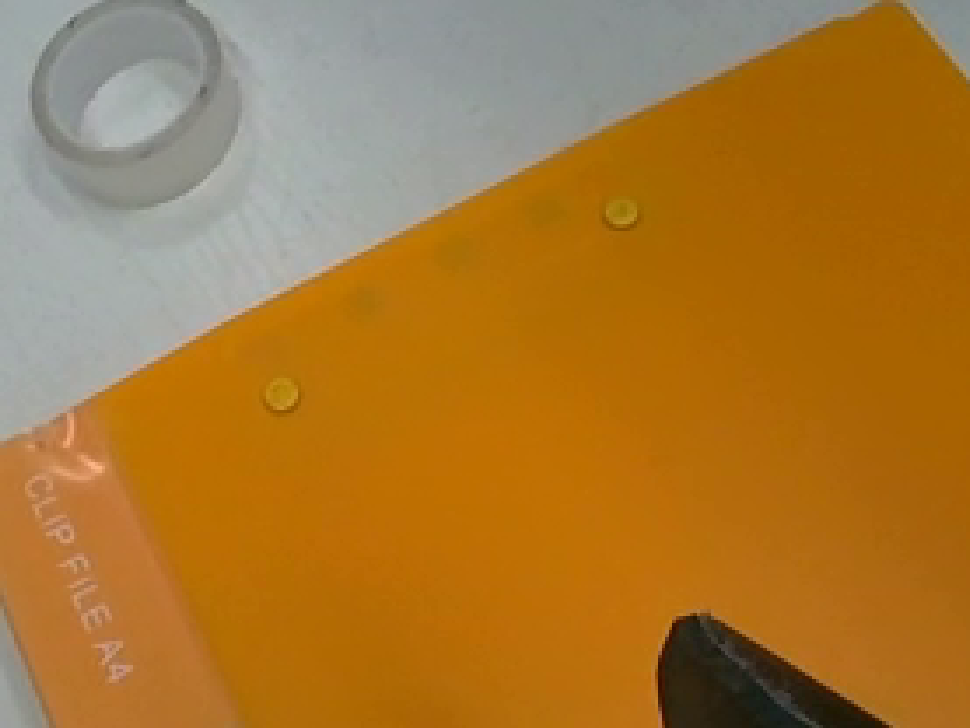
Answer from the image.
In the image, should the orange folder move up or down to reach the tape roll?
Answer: up
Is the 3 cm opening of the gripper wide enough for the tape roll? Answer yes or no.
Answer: no
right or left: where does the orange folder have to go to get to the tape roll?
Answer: left
